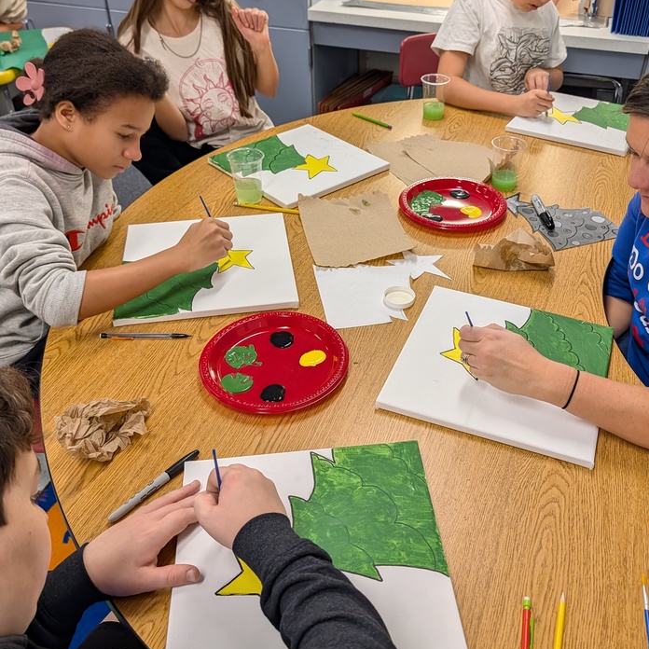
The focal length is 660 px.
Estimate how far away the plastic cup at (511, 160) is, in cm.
150.5
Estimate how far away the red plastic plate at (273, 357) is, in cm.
102.8
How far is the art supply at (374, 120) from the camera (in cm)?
182.0
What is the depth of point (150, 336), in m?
1.08
